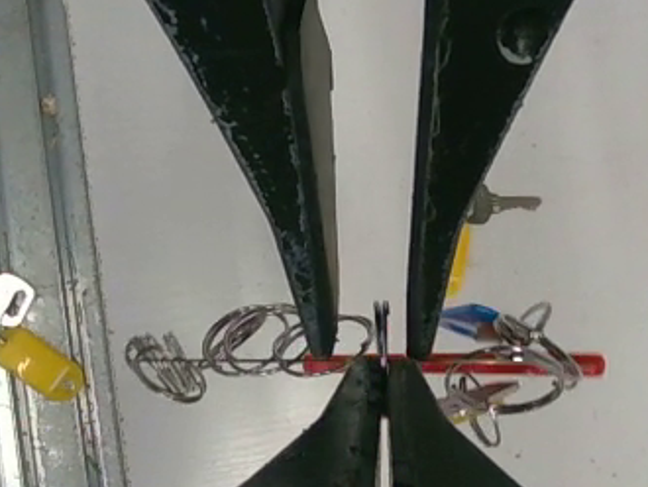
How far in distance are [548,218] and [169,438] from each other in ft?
0.813

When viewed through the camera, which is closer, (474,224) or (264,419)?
(264,419)

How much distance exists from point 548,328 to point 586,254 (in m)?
0.052

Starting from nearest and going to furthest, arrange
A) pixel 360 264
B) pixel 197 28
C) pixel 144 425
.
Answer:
pixel 197 28 < pixel 144 425 < pixel 360 264

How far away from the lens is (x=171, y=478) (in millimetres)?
399

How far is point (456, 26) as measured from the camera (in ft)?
0.342

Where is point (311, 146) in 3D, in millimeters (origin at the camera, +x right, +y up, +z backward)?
(-2, 16, -126)

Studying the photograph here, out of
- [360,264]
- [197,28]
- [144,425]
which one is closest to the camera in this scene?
[197,28]

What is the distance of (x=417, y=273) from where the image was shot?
0.141m

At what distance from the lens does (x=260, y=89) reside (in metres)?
0.116

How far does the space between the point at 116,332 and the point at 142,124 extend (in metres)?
0.110

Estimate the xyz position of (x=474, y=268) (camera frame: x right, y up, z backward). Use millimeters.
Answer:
(87, -14, -437)

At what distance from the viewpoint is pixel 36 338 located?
0.398 metres

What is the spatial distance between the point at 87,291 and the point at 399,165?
0.182 metres

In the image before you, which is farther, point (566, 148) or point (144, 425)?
point (566, 148)

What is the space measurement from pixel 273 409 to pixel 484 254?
0.486 ft

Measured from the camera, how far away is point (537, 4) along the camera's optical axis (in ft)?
0.329

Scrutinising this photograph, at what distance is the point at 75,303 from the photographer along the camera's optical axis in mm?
405

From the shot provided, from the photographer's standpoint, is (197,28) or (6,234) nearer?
(197,28)

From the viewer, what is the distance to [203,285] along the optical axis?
413 millimetres

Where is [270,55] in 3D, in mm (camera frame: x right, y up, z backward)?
(-7, 27, -111)

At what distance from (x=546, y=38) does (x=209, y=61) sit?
0.048 m

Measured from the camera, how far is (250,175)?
12.9 cm
